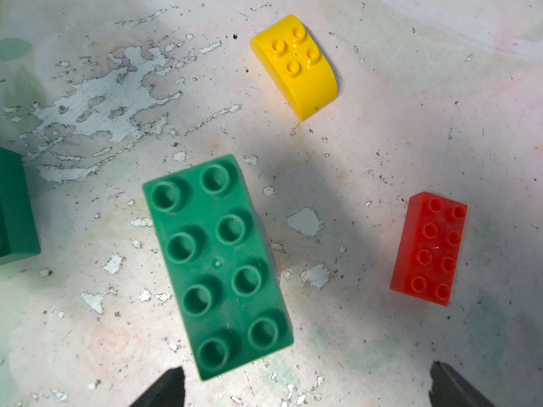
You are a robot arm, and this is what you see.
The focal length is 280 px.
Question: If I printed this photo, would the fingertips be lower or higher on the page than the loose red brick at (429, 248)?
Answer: Lower

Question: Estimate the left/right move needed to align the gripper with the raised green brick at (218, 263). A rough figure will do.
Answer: Left by 1in

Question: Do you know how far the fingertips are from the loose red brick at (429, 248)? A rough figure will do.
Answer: 5in

